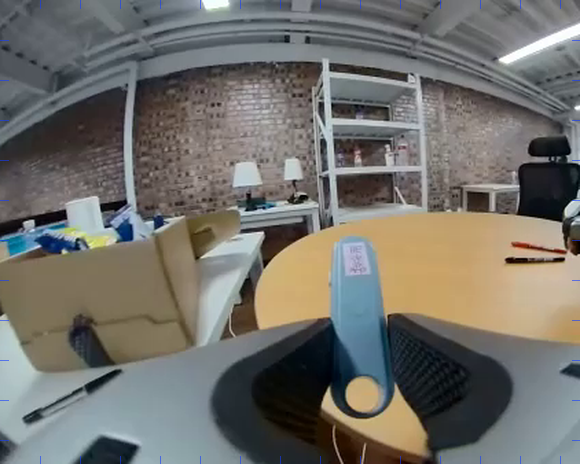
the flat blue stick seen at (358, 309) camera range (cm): 10
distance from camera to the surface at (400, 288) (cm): 31
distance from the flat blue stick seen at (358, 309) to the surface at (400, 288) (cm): 26
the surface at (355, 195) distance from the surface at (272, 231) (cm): 102
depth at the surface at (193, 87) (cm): 200
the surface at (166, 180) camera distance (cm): 223
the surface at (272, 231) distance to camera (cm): 233
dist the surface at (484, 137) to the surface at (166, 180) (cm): 449
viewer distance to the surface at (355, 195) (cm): 229
